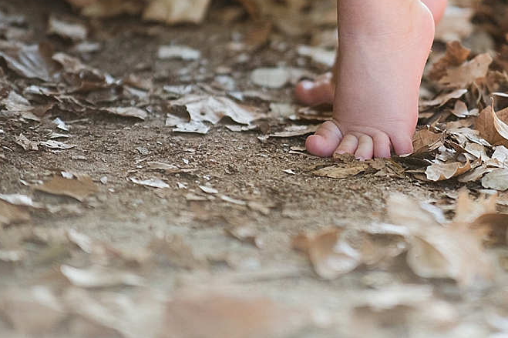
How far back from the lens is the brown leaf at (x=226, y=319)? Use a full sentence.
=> The camera is separated from the brown leaf at (x=226, y=319) by 74.7 cm.
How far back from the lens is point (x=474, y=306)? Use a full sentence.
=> The camera is separated from point (x=474, y=306) by 77.9 cm.
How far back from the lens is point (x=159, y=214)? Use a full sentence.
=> The camera is separated from point (x=159, y=214) by 85.9 cm.
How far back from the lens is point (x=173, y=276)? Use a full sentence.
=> The camera is separated from point (x=173, y=276) by 78.6 cm.
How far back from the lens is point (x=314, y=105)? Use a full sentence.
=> The camera is separated from point (x=314, y=105) by 108.1 cm.
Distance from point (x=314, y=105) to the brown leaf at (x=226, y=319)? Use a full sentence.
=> Measured point to point, the brown leaf at (x=226, y=319) and point (x=314, y=105) are 35.5 cm apart.
